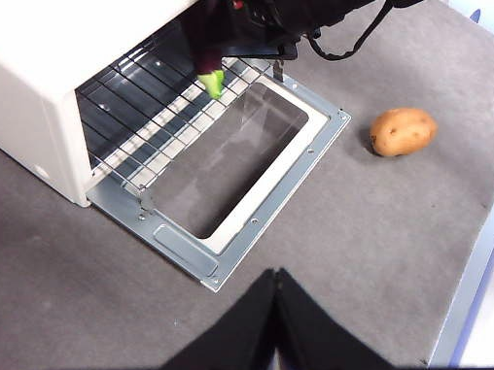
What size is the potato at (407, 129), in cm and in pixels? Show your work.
Actual size ≈ 8.9 cm
Edge pixels: (371, 135), (436, 126)
Size in the image = √((436 − 371)² + (135 − 126)²) = 66 px
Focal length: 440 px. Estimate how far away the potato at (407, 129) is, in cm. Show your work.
Depth = focal length × actual size / size in the image = 440 × 8.9 / 66 = 59.3 cm
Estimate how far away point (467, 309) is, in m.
0.535
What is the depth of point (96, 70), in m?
0.316
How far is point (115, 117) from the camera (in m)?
0.517
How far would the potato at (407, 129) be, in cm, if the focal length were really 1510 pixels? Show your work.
Depth = focal length × actual size / size in the image = 1510 × 8.9 / 66 = 203.6 cm
